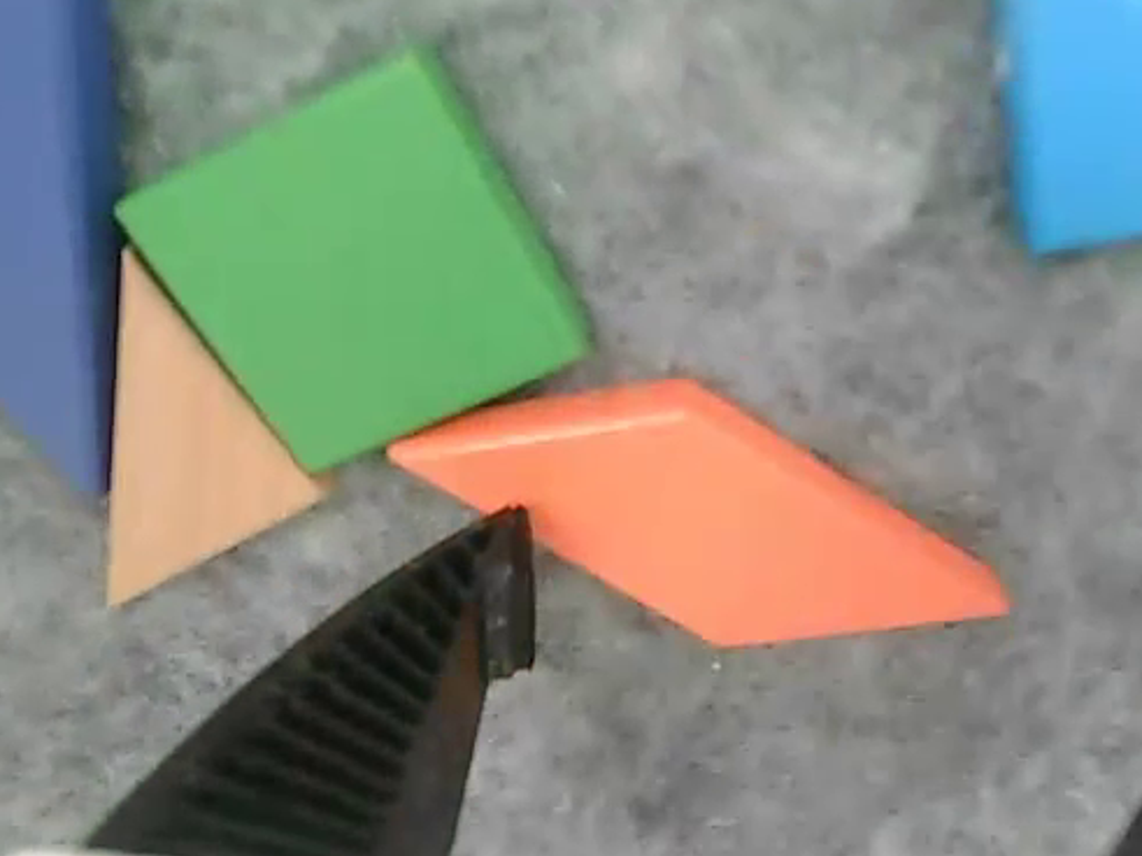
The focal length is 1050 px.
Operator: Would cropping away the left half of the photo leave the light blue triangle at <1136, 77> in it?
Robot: Yes
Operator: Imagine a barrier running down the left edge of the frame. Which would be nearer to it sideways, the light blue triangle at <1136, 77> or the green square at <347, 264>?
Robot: The green square
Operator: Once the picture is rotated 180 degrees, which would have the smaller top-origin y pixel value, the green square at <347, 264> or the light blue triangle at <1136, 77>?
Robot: The green square
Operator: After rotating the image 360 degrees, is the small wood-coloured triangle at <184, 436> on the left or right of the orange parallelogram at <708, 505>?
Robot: Left
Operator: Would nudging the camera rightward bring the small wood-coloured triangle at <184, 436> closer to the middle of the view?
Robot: No
